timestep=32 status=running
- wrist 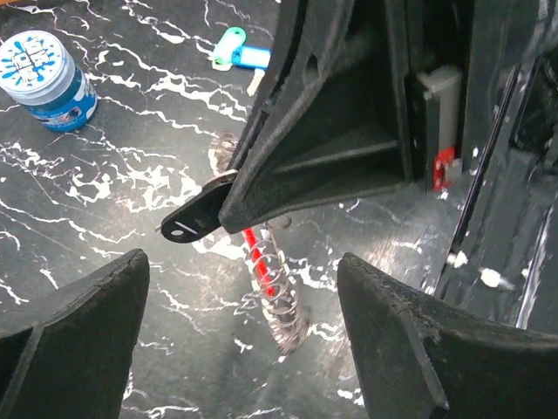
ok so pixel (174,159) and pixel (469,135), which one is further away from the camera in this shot Farther: pixel (174,159)
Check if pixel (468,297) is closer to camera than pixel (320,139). Nope
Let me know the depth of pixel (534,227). That's 0.361 m.
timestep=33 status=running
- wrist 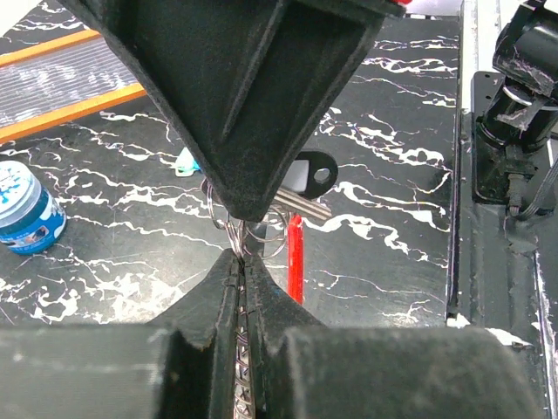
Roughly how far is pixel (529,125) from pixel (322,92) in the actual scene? I'd say 0.359 m.
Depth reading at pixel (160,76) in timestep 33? 0.098 m from the camera.
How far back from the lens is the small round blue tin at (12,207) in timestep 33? 0.306 m.
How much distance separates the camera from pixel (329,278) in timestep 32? 0.338 m, roughly.
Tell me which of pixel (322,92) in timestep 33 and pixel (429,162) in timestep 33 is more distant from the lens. The farther one is pixel (429,162) in timestep 33.
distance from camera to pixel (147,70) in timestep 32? 0.386 m from the camera.
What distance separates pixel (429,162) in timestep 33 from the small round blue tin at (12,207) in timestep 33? That's roughly 0.405 m.
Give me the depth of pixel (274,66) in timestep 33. I'd say 0.103 m.
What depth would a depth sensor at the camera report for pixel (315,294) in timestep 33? It's roughly 0.330 m from the lens.
